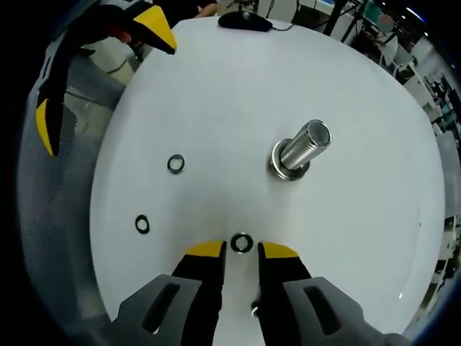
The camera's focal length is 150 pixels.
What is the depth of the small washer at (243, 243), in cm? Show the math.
Physical size ≈ 1.9 cm
Opposite edges: (230, 243), (253, 243)
Size in the image = 253 - 230 = 23 px
Depth = focal length · physical size / size in the image = 150 · 1.9 / 23 = 12.4 cm
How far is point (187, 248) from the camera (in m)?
0.12
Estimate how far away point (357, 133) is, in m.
0.15
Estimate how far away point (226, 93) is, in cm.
15.4
